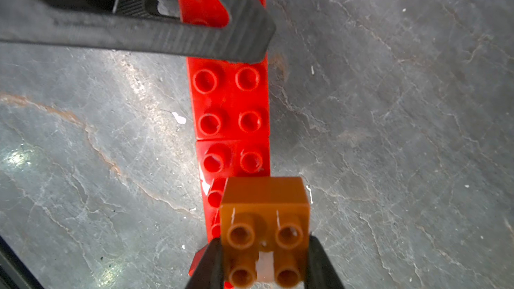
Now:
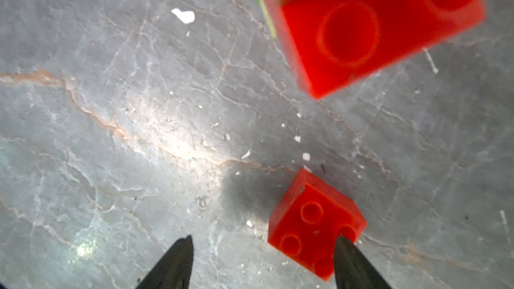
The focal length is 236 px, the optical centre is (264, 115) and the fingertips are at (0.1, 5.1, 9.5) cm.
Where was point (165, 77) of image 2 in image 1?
[155, 148]
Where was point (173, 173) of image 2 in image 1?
[144, 204]
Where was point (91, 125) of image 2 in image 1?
[96, 158]
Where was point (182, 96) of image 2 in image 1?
[163, 163]
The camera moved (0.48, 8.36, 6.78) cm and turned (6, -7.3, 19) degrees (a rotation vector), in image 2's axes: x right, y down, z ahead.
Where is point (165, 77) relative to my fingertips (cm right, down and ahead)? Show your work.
Match in image 1: (155, 148)
Lens distortion: small
With the camera's turn undone = (155, 148) rotated by (-6, 7.3, -19) degrees = (207, 200)
Shift in y = 200 - 77 = 123 px
Pixels from centre = 200 - 115 = 85 px
Depth = (focal length · move down - pixels from centre · move ahead) / shift = (236 · 8.36 - 85 · 6.78) / 123 = (1972.96 - 576.3) / 123 = 1396.66 / 123 = 11.4 cm
Right of the camera = (x - centre x) · depth / focal length = (165 - 264) · 11.4 / 236 = -4.8 cm
Down from the camera = (y - centre y) · depth / focal length = (77 - 115) · 11.4 / 236 = -1.8 cm
Offset = (right, down, depth) - fingertips = (-4.8, -1.8, 11.4) - (0.1, 5.1, 9.5) = (-4.9, -6.9, 1.9) cm
Would the fingertips close on that exact spot? no
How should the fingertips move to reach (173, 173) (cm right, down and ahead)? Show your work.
Match in image 1: (144, 204)
Lens distortion: small
With the camera's turn undone = (144, 204) rotated by (-6, 7.3, -19) degrees = (213, 258)
Shift in y = 258 - 173 = 85 px
Pixels from centre = 258 - 115 = 143 px
Depth = (focal length · move down - pixels from centre · move ahead) / shift = (236 · 8.36 - 143 · 6.78) / 85 = (1972.96 - 969.54) / 85 = 1003.42 / 85 = 11.8 cm
Right of the camera ≈ -4.6 cm
Down from the camera ≈ 2.7 cm
Offset = (right, down, depth) - fingertips = (-4.6, 2.7, 11.8) - (0.1, 5.1, 9.5) = (-4.7, -2.4, 2.3) cm
Would the fingertips close on that exact spot? no
